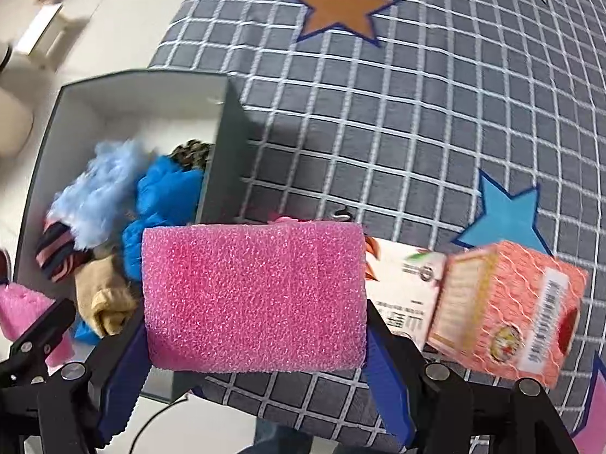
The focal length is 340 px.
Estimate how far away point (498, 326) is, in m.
0.145
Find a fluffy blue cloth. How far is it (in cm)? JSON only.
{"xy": [96, 204], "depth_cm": 29.2}
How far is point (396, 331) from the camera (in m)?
0.235
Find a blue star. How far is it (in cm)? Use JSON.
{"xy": [506, 216], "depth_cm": 28.5}
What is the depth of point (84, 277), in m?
0.301
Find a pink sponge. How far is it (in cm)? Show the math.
Location: (233, 298)
Endpoints: (252, 225), (255, 371)
Apparent size = sqrt((255 - 252)**2 + (371 - 225)**2) = 146 px
Real size ~ 4.6 cm
Depth = focal length * real size / apparent size = 340 * 4.6 / 146 = 10.7 cm
